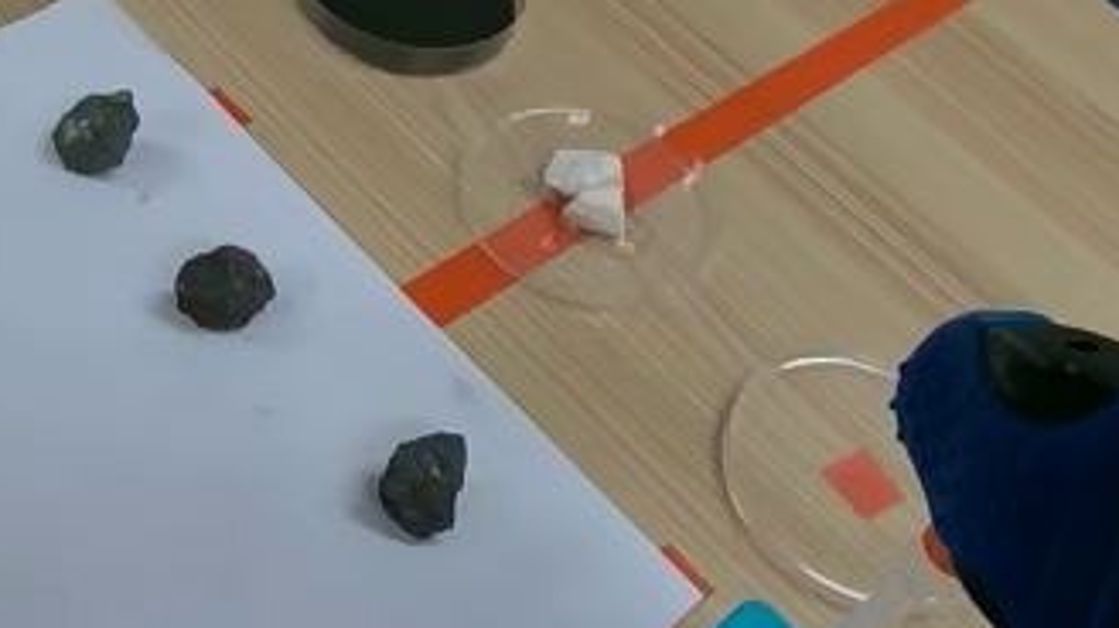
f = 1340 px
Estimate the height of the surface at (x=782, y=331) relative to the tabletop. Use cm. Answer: Its height is 0.0 centimeters.
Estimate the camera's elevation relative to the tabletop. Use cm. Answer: The camera is at 33.4 centimeters.
